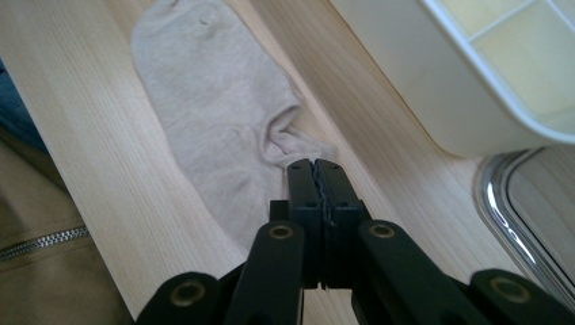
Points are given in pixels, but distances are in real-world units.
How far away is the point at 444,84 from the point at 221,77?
0.431 ft

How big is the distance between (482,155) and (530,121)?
0.178 feet

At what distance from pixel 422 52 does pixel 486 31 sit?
0.09m

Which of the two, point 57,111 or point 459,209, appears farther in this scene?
point 57,111

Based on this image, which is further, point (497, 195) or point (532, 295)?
point (497, 195)

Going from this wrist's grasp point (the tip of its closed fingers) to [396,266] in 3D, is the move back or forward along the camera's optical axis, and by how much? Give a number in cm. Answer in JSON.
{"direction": "back", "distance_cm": 6.1}

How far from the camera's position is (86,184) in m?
0.19

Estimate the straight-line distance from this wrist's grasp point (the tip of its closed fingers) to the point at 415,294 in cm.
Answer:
6.8

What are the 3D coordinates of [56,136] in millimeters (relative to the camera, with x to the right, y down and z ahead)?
(-155, -18, 197)

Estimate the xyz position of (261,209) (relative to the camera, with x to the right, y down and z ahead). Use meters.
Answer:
(-0.015, 0.028, 0.181)

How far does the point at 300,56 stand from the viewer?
0.634 ft

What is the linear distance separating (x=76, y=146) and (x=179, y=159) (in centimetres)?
7.2

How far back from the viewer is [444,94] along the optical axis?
137 mm

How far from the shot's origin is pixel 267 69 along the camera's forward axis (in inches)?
7.55

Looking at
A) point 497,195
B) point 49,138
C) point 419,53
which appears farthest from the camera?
point 49,138

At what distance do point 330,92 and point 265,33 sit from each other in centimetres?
6.0

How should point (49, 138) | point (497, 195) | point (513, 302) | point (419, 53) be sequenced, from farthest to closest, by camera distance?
point (49, 138) > point (497, 195) > point (419, 53) > point (513, 302)

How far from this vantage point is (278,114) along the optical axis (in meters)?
0.19

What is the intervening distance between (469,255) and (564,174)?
0.07 metres

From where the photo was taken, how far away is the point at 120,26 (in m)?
0.20

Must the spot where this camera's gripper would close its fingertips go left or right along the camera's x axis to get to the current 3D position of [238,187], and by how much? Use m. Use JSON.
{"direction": "left", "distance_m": 0.039}

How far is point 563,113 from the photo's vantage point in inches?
6.95

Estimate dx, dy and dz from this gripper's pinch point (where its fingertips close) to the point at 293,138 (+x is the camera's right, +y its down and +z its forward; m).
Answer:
(-0.004, -0.024, 0.073)

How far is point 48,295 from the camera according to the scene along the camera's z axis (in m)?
0.19

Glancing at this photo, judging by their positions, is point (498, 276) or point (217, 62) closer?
point (498, 276)

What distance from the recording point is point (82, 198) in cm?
19.0

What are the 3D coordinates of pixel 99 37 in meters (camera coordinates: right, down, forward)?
(-0.130, -0.088, 0.204)
